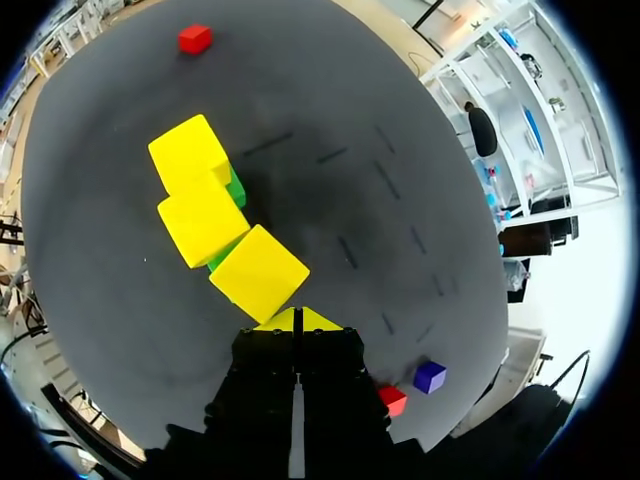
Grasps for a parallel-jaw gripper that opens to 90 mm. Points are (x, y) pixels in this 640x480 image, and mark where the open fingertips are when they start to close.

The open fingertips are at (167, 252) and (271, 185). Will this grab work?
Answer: Yes

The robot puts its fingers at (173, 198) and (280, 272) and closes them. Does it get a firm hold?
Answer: No

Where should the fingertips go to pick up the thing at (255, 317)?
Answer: [[176, 255], [264, 196]]

